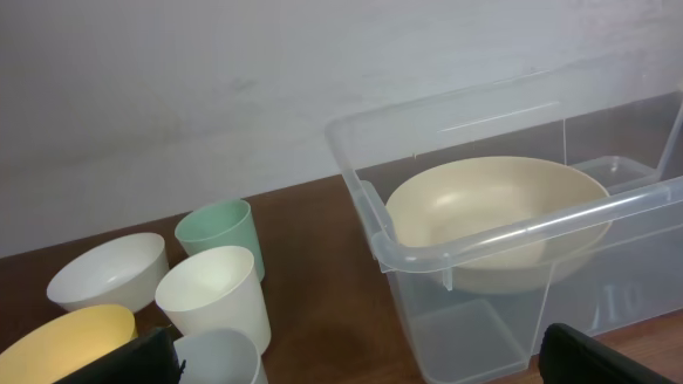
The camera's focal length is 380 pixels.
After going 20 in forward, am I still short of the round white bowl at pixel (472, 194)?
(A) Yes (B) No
(B)
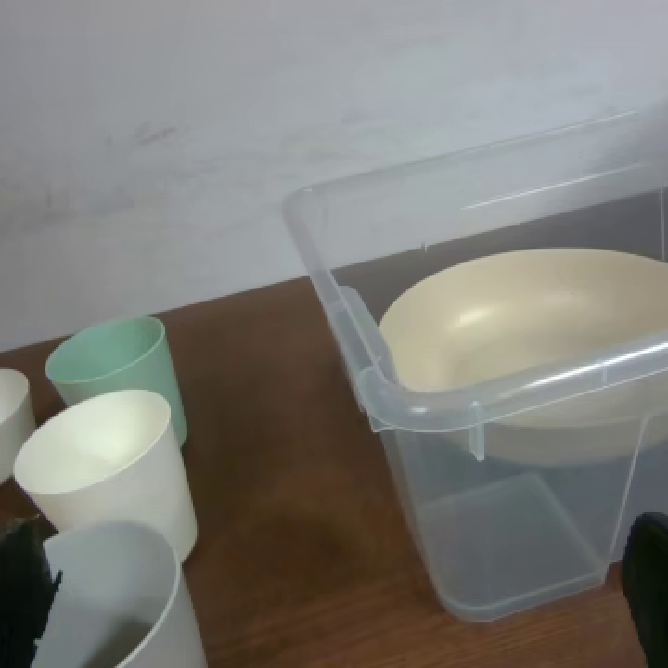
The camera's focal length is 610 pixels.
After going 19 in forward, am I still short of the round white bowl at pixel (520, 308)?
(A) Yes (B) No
(B)
